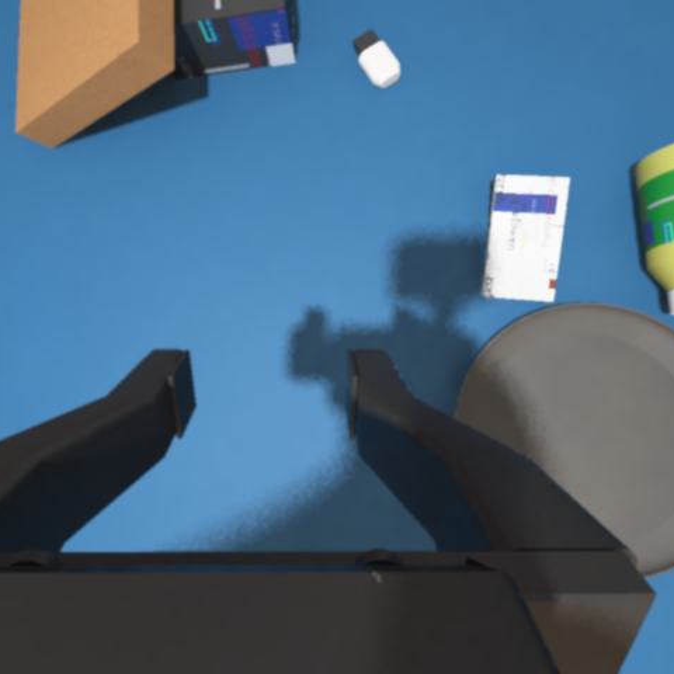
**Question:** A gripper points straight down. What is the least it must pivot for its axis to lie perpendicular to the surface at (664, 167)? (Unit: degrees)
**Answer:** 58

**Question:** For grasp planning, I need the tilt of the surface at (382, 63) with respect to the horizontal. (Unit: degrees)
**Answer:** 2

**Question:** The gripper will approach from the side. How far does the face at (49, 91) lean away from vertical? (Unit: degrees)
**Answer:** 65

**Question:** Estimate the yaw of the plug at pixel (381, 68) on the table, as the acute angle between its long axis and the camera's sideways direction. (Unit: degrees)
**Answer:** 60

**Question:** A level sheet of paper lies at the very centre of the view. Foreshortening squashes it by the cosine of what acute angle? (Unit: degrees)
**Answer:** 8

